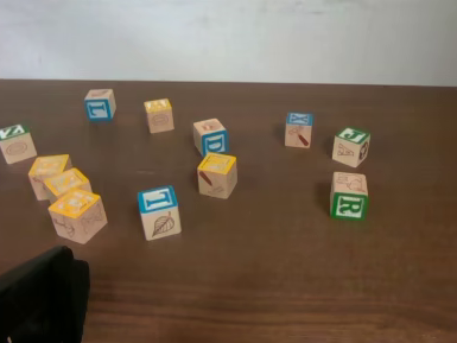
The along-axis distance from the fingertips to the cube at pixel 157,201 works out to 20 cm.
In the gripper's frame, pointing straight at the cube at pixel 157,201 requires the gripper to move down.
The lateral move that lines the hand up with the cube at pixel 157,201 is 9 cm left.
